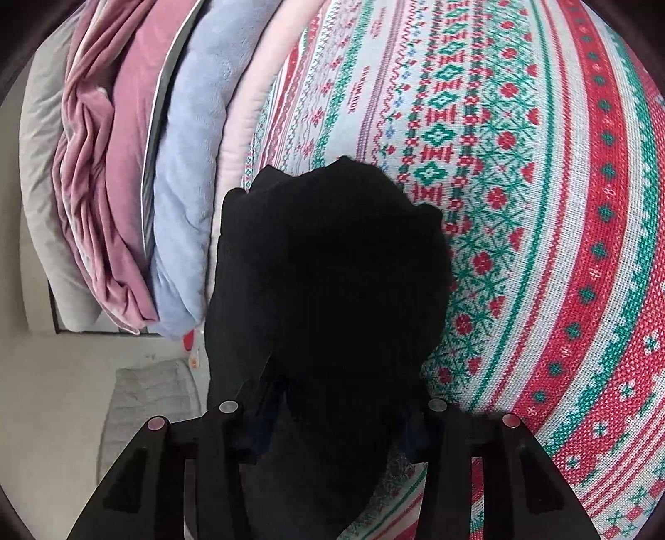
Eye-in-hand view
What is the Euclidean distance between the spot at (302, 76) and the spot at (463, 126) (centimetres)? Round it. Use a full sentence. The spot at (463, 126) lies at a distance from the spot at (302, 76) of about 24 centimeters.
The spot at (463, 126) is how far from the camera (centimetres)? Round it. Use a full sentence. The distance from the camera to the spot at (463, 126) is 8 centimeters.
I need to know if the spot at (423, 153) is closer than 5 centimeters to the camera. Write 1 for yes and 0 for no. 0
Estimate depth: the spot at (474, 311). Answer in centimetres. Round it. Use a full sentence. The z-distance from the camera to the spot at (474, 311) is 8 centimeters.
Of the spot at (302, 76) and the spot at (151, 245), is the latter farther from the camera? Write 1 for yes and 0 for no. 1
